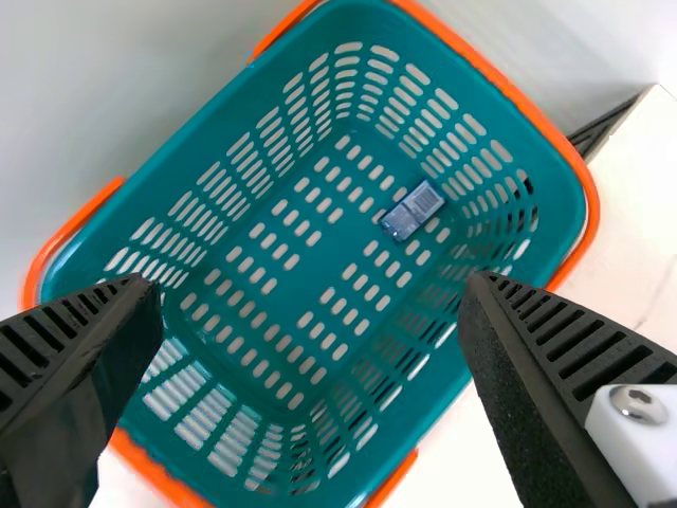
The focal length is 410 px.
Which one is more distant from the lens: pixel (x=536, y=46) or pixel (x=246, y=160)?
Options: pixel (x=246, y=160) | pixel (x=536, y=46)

pixel (x=536, y=46)

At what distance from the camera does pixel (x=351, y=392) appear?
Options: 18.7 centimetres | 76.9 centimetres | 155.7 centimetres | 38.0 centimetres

38.0 centimetres

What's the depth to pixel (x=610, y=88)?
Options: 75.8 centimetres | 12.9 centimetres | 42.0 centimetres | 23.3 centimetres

42.0 centimetres

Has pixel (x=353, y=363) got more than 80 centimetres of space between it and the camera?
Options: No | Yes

No

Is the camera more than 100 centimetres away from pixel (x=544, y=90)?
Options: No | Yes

No

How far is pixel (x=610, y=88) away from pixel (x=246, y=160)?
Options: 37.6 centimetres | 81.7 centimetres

37.6 centimetres

